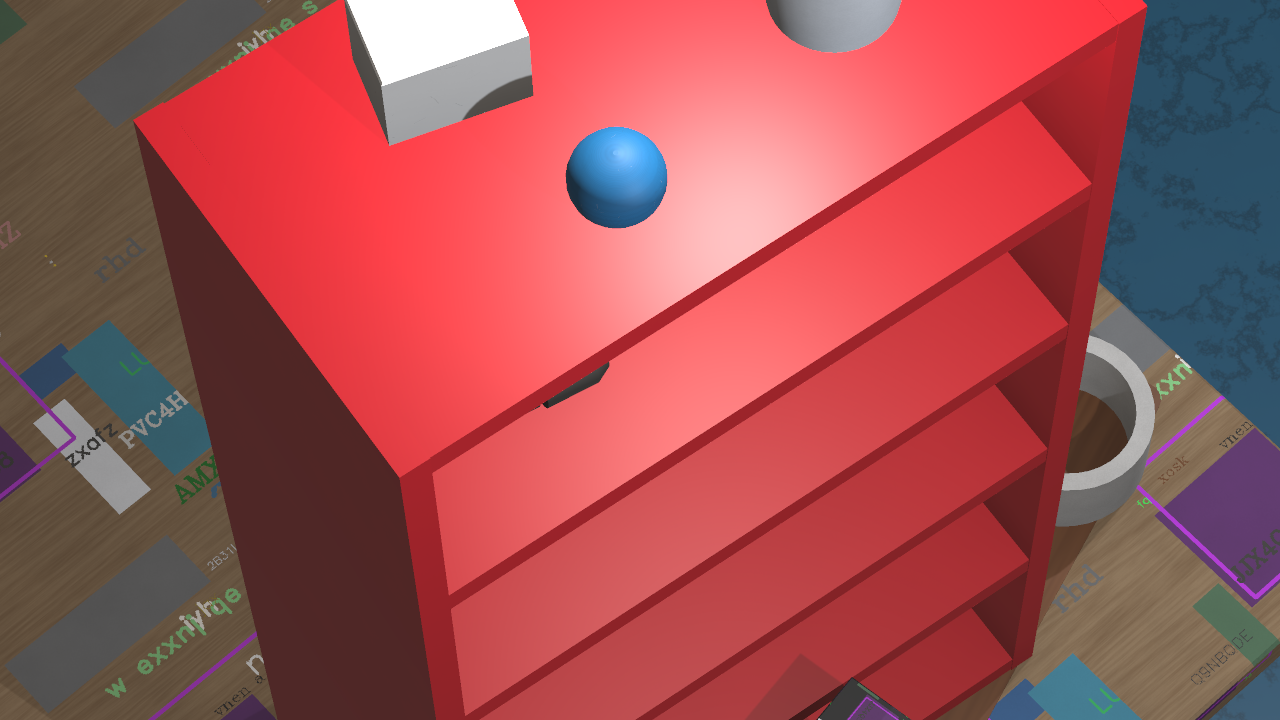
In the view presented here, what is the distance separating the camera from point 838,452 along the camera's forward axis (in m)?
1.953

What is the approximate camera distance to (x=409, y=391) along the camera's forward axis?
167.1 cm

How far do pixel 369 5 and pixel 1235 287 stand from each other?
160.1cm

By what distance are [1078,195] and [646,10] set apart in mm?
230

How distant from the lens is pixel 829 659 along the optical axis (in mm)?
2198

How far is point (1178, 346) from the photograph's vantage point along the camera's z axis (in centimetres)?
317.3

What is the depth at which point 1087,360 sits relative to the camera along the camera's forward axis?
7.854 feet

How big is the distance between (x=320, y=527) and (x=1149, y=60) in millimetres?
1537

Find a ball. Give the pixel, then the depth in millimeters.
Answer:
[616, 177], 1669 millimeters

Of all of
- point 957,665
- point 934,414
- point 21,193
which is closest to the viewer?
point 934,414

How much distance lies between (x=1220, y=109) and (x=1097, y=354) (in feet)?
3.001

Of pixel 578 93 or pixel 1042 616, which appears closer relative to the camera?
pixel 578 93

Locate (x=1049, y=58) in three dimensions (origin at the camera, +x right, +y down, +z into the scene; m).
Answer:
(0.164, -0.121, 1.733)

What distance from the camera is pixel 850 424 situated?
1959mm

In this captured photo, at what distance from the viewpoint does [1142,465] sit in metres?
2.379

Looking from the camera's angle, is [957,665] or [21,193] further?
[21,193]

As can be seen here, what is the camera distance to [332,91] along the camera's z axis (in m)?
1.730

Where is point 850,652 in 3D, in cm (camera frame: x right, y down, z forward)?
(10.7, 14.9, 220.0)
